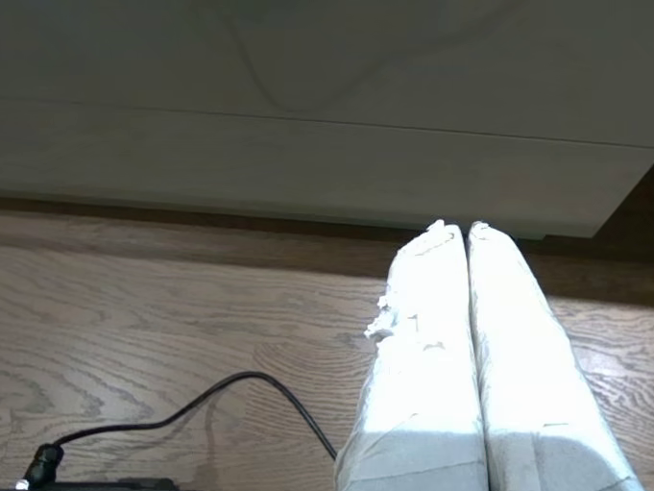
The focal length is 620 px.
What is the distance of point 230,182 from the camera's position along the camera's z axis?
786 mm

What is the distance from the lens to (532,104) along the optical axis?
20.69 inches

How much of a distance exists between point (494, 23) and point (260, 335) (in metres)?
0.587

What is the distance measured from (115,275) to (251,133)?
1.376 feet

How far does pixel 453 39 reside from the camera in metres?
0.462

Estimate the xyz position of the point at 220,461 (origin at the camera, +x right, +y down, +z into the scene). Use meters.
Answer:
(-0.144, 0.294, 0.853)

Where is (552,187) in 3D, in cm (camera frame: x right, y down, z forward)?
(25.0, -6.4, 67.0)

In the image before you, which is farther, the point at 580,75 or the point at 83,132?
the point at 83,132

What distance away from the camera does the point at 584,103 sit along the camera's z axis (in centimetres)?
51.0

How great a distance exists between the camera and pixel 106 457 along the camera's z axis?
34.44 inches

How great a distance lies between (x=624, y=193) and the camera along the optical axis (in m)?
0.658

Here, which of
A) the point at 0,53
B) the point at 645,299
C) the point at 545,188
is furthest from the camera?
the point at 645,299

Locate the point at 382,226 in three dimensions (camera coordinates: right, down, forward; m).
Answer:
(0.078, -0.026, 0.869)

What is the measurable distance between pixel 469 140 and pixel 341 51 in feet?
0.554

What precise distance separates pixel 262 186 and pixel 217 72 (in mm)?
240

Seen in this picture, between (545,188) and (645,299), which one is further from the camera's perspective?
(645,299)

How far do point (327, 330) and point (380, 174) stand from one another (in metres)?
0.284

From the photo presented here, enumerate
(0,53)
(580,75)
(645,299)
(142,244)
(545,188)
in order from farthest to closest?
(142,244) → (645,299) → (545,188) → (0,53) → (580,75)

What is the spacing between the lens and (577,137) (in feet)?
1.849

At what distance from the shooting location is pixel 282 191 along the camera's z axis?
78.8cm

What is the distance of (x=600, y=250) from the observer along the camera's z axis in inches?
34.31

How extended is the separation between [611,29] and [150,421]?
0.751 meters
